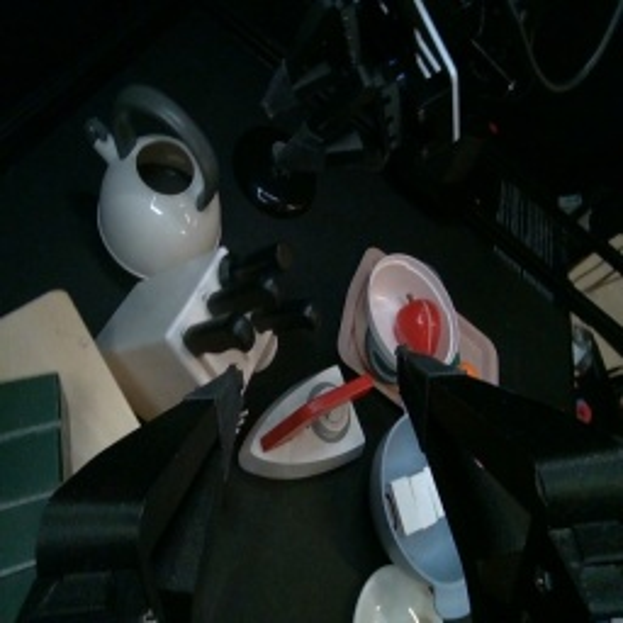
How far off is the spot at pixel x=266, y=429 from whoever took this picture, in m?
Approx. 0.345 m
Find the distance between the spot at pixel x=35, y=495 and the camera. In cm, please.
Approx. 17.1 cm
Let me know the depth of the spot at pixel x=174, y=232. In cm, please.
Approx. 35.8 cm
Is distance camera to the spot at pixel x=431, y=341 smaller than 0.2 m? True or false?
False
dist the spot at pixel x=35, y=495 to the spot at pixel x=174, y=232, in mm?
Approx. 222 mm
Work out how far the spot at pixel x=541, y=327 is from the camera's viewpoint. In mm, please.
Approx. 595 mm
